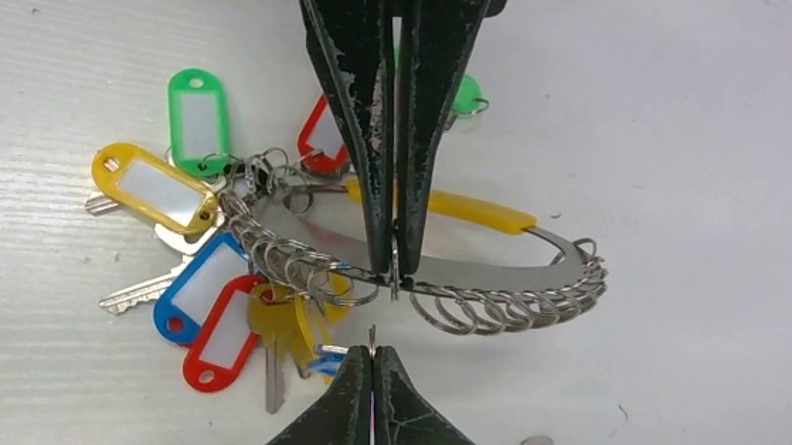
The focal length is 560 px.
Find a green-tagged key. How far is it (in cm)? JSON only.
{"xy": [197, 99], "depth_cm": 22.5}
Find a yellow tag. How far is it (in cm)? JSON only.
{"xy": [133, 177], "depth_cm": 21.2}
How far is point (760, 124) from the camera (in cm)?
34.8
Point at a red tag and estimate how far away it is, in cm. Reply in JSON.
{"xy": [225, 342], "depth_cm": 21.1}
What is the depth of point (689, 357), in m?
0.301
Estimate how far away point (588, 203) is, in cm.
29.1
